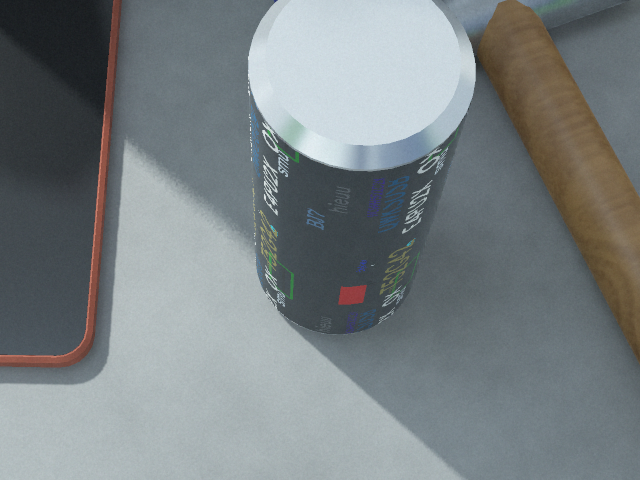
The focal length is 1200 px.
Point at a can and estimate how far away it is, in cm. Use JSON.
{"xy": [351, 151], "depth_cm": 26.9}
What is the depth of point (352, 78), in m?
0.274
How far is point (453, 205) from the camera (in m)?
0.410
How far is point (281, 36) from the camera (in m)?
0.277
